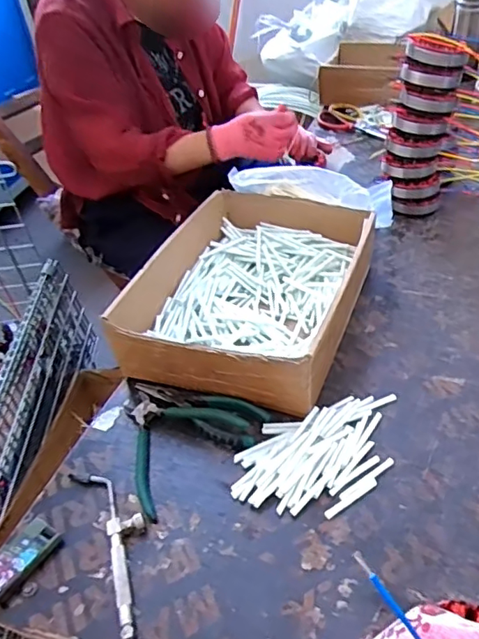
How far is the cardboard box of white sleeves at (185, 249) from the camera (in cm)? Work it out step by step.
Edges: (105, 309), (333, 363)
Actual span ≈ 30.2 cm
Apparent span = √((333 − 105)² + (363 − 309)²) = 234 px
Focal length ≈ 540 px
Distance = focal length × actual span ÷ apparent span = 540 × 30.2 ÷ 234 = 69.7 cm
